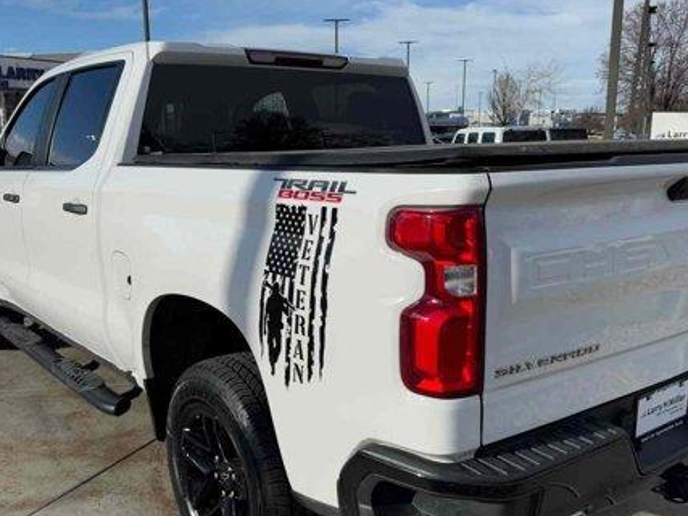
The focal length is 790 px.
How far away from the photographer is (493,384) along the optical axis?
2.06 m

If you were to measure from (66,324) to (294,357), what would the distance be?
2.21 m

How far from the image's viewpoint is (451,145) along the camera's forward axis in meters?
2.07

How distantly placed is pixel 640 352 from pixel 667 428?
0.38 m

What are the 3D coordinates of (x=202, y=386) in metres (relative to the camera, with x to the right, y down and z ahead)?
(-0.50, 0.45, 2.80)

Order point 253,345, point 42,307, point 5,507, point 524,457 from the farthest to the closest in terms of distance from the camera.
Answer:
point 42,307 > point 5,507 > point 253,345 > point 524,457

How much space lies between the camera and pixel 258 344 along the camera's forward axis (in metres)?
2.53

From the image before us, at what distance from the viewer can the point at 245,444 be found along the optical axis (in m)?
2.61

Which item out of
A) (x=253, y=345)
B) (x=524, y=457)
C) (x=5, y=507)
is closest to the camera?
(x=524, y=457)

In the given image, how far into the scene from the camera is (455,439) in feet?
6.59

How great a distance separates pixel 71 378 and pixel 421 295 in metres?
2.63

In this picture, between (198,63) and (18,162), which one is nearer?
(198,63)

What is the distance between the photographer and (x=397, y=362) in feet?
6.67

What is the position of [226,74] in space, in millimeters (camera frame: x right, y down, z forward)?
(-570, -888, 3945)

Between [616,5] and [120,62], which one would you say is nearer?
[120,62]

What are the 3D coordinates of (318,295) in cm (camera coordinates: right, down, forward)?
(-7, 11, 222)

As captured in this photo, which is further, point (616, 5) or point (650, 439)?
point (616, 5)

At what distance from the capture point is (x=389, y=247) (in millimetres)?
2029

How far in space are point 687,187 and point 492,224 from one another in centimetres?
90

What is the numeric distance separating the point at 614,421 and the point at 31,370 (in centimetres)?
442

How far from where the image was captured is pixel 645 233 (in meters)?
2.37

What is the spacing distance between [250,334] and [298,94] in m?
1.95

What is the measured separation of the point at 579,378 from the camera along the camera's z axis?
7.48 feet
